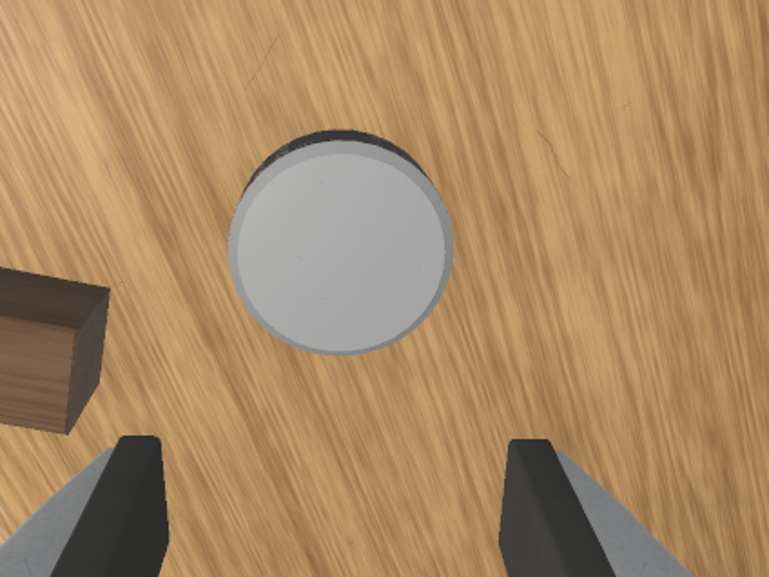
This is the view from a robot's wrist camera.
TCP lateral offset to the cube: left: 4 in
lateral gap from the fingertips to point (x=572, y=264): right: 4 in
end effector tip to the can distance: 6 in
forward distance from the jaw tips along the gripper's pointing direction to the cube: 6 in
